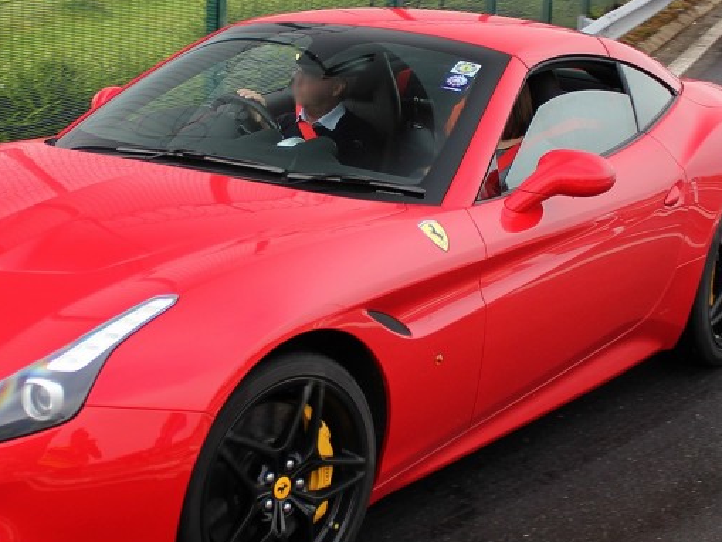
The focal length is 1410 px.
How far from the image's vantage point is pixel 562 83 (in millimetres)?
4901

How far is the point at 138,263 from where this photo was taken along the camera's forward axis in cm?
349

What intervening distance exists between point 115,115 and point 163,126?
25 centimetres

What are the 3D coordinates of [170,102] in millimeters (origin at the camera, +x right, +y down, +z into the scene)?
(-643, -568, 4739)

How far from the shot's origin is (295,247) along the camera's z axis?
3654 millimetres

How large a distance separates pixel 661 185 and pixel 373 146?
1.28 meters

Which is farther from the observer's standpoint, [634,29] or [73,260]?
[634,29]

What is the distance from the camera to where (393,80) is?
14.7ft

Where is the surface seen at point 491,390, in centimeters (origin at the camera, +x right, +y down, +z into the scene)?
(38, 35, 423)

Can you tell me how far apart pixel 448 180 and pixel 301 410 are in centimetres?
102

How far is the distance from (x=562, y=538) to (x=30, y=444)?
1.77 m

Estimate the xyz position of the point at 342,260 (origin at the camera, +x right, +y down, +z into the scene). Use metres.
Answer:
(-0.05, -0.03, 3.68)

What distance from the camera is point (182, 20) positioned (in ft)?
27.3

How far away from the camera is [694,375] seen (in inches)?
223

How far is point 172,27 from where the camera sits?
27.2 feet

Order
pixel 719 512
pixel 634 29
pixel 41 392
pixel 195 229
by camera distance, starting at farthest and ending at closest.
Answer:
pixel 634 29 → pixel 719 512 → pixel 195 229 → pixel 41 392

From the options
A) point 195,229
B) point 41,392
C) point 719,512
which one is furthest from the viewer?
point 719,512

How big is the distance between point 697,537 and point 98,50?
4.76m

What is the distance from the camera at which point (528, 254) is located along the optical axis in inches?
170

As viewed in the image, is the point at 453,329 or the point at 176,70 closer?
the point at 453,329

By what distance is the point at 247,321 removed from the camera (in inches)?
131

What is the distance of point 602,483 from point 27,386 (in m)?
2.16
